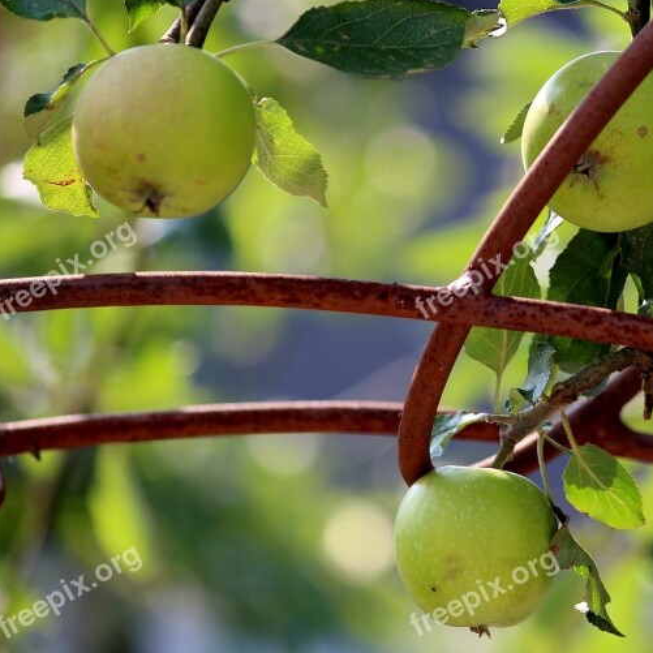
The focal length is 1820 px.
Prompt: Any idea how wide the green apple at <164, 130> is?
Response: I'd say 57 mm.

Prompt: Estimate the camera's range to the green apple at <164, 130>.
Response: I'd estimate 563 mm.

